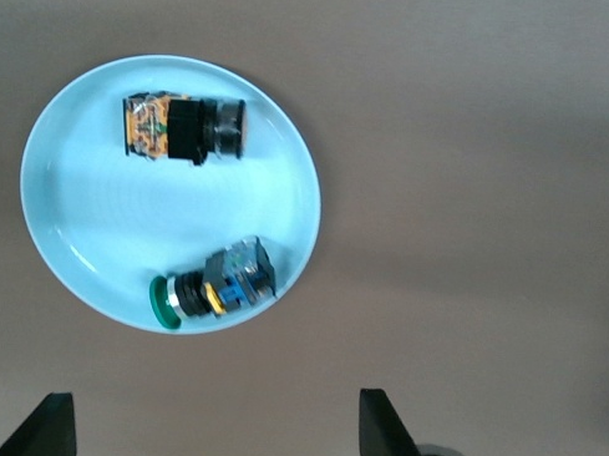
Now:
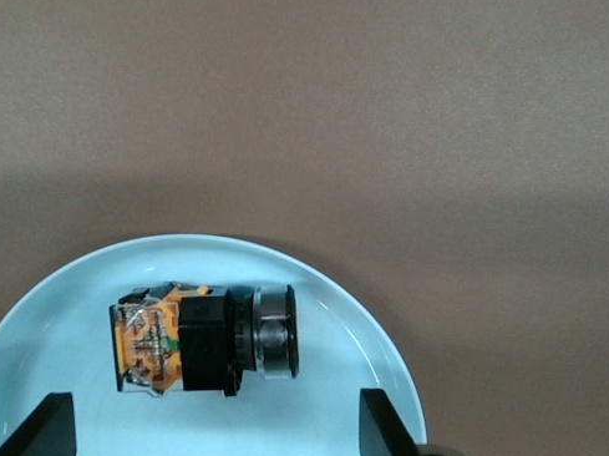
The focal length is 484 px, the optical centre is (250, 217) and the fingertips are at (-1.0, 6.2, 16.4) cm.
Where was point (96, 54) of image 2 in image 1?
out of view
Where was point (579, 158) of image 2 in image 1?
[454, 35]
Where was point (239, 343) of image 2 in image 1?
[205, 131]
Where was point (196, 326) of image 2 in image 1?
[179, 118]
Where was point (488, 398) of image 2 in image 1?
[366, 196]
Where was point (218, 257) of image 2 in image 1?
[197, 75]
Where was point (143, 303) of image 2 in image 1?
[145, 99]
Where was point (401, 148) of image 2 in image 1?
[333, 12]
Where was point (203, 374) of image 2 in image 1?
[181, 149]
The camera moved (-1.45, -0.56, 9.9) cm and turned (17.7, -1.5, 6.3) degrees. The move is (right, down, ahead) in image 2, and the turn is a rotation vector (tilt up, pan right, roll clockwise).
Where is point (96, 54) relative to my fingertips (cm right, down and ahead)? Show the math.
Match in image 1: out of view, so can't triangulate
Depth: about 19.0 cm
Right of the camera = (x - centre x) * depth / focal length = (96 - 250) * 19.0 / 484 = -6.0 cm
Down from the camera = (y - centre y) * depth / focal length = (54 - 217) * 19.0 / 484 = -6.4 cm
From the fingertips = (right, down, depth) - fingertips = (-6.0, -6.4, 19.0) - (-1.0, 6.2, 16.4) = (-5.0, -12.6, 2.6) cm
Would closing now pinch that exact spot? no
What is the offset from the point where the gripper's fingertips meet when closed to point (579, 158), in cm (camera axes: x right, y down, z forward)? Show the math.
Match in image 1: (454, 35)
Lens distortion: small
With the camera's turn undone = (454, 35) rotated by (-17.7, 1.5, -6.3) degrees = (442, 171)
Disparity in x = 442 - 579 = -137 px
Pixels from centre = 442 - 250 = 192 px
Depth = (focal length * move right - pixels from centre * move ahead) / disparity = (484 * (-1.45) - 192 * 9.9) / (-137) = (-701.8 - 1900.8) / (-137) = -2602.6 / (-137) = 19.0 cm
Right of the camera: about 13.1 cm
Down from the camera: about -2.3 cm
From the fingertips = (right, down, depth) - fingertips = (13.1, -2.3, 19.0) - (-1.0, 6.2, 16.4) = (14.1, -8.5, 2.6) cm
Would closing now pinch that exact spot? no
